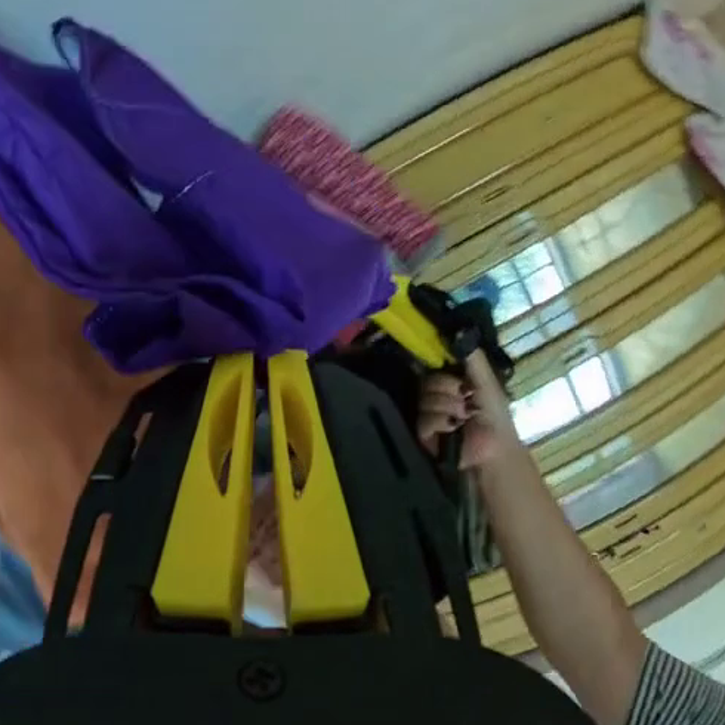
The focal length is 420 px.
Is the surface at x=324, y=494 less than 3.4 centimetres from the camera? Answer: No
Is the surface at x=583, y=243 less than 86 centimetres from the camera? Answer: No
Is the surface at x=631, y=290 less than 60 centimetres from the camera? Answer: No
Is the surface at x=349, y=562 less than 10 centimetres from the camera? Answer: Yes
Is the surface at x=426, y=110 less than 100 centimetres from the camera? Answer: No
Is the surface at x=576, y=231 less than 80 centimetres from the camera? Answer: No
